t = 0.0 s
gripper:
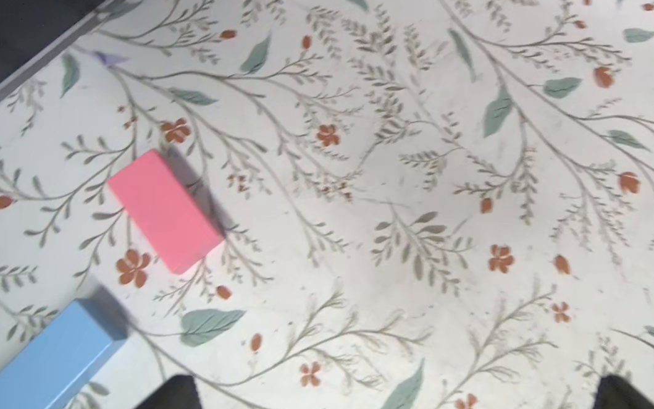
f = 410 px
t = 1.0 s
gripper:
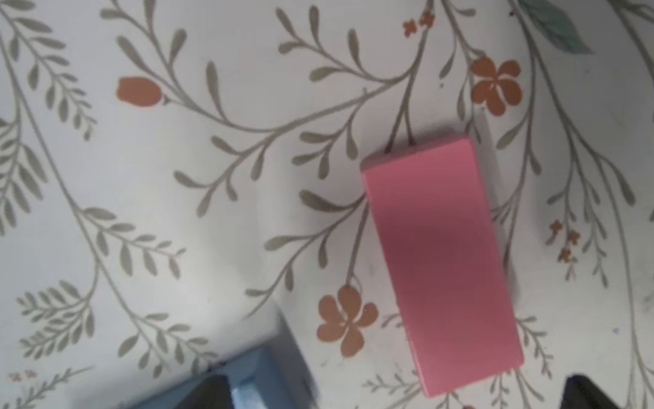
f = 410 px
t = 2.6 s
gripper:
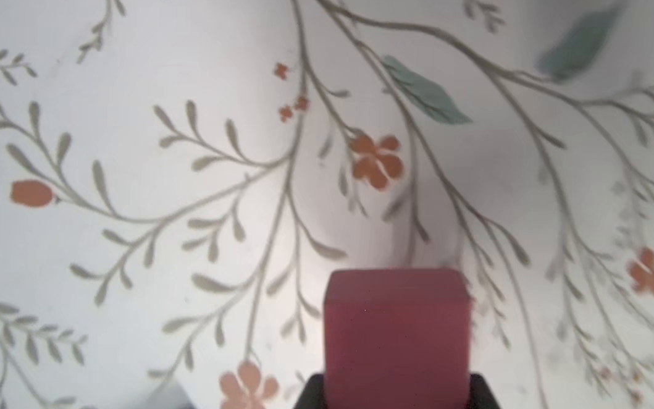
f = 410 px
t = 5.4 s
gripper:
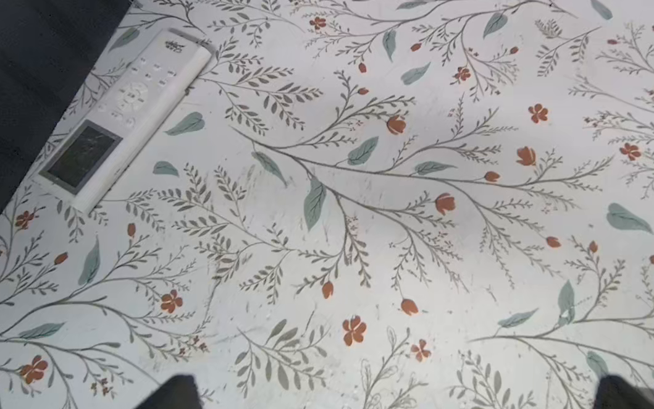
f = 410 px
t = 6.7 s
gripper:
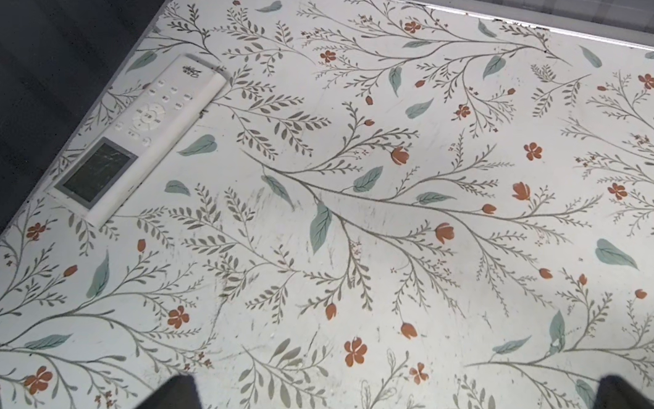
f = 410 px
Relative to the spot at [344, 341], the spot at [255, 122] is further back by 84 millimetres.
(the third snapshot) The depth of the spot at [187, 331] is 133 millimetres.
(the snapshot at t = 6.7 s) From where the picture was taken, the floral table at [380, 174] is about 348 millimetres away.
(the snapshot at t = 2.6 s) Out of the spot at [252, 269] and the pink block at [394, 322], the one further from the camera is the spot at [252, 269].
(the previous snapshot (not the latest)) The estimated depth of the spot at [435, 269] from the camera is 287 millimetres.
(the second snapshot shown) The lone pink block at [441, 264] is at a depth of 104 millimetres.
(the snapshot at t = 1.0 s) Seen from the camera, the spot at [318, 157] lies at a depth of 115 millimetres.
